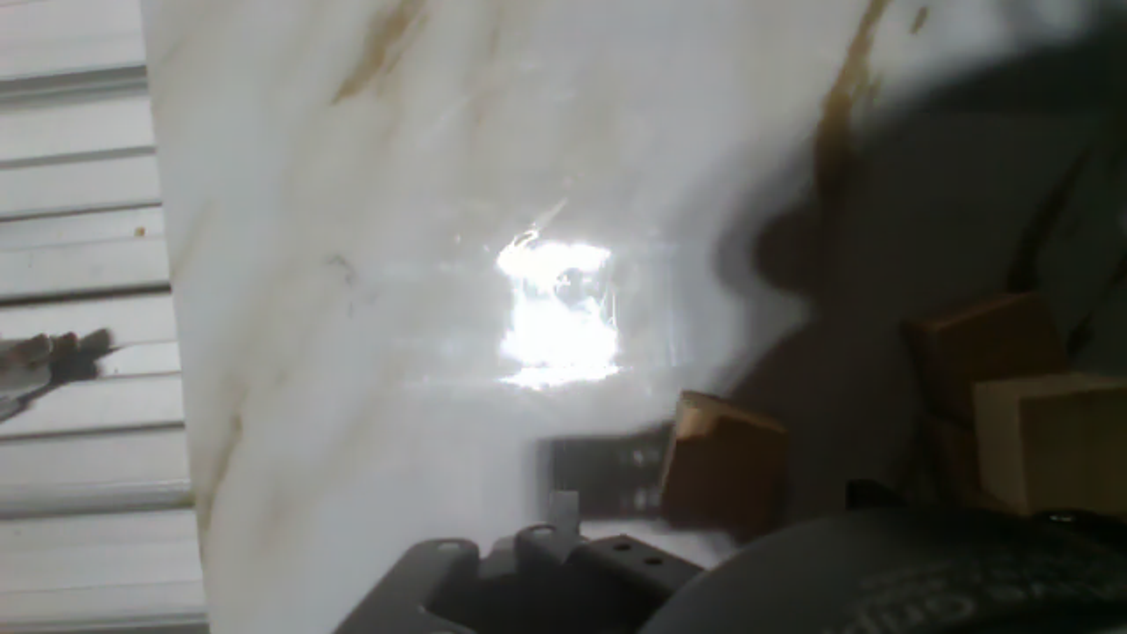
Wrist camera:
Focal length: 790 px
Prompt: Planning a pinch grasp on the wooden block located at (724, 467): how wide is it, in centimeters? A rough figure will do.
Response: roughly 3 centimetres

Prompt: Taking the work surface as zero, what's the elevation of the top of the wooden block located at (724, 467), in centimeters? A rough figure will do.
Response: It reaches 3 centimetres.

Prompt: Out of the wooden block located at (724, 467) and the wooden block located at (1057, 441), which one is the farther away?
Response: The wooden block located at (724, 467).

